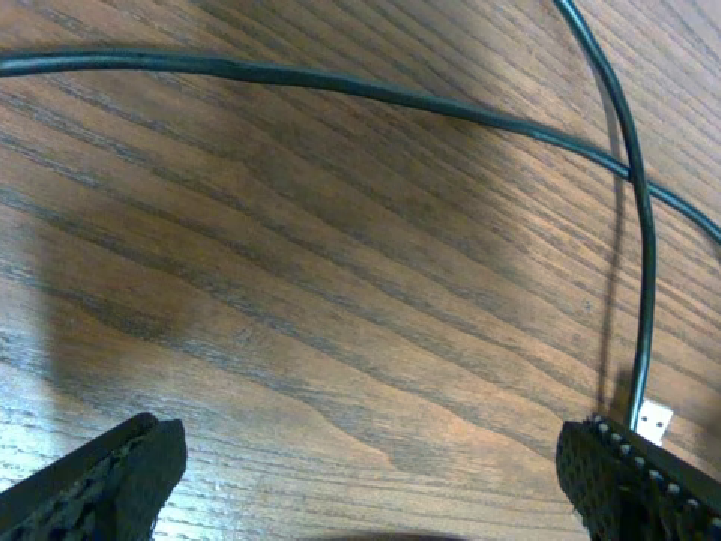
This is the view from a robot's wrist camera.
<question>What's the depth of the spot at (x=622, y=232) in this frame?</question>
<answer>184 millimeters</answer>
<question>How far is the spot at (x=448, y=26) from where the picture was taken?</question>
<answer>150 millimeters</answer>
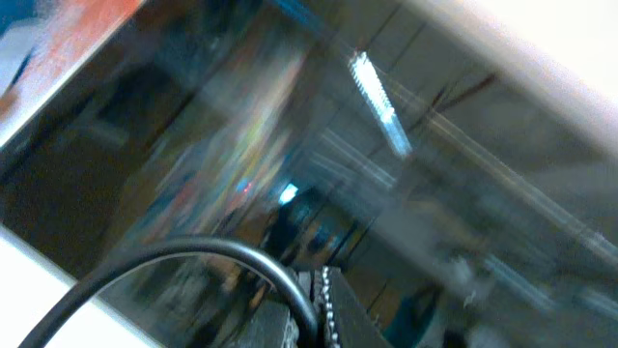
<question>What's the depth of the spot at (x=111, y=116) in this frame?</question>
<answer>808 millimeters</answer>
<question>How far is the spot at (x=53, y=86) from where the picture was taken?</question>
<answer>621 millimeters</answer>
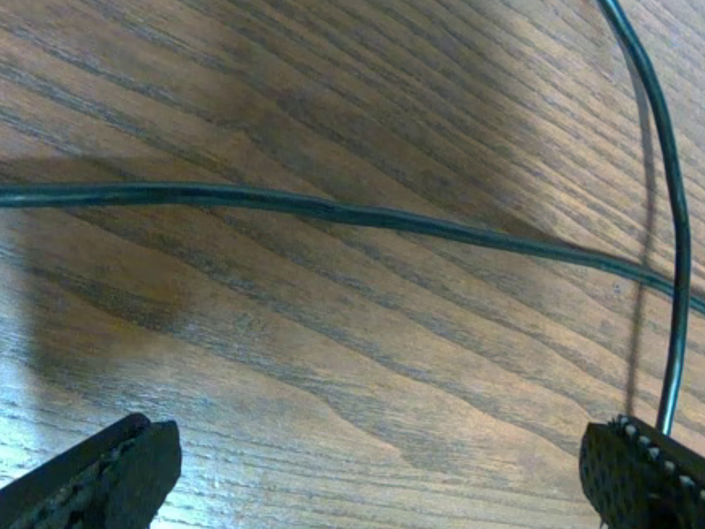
<question>What's the depth of the spot at (x=637, y=447) in this frame?</question>
<answer>83 millimeters</answer>
<question>How far is the spot at (x=618, y=144) from where the picture was taken?</question>
<answer>170 millimeters</answer>
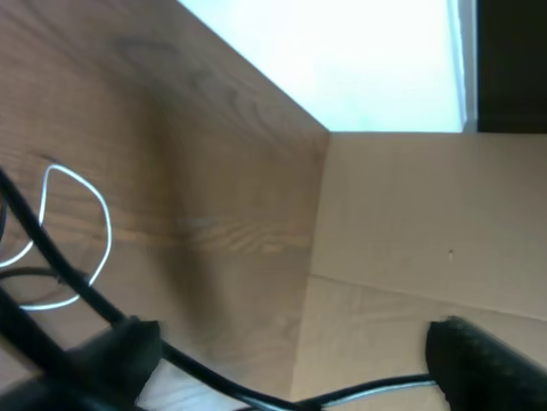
<question>What's the depth of the spot at (x=321, y=363) in this frame?</question>
<answer>984 millimeters</answer>
<question>How far is the spot at (x=18, y=175) from where the picture was taken?</question>
<answer>386 millimeters</answer>
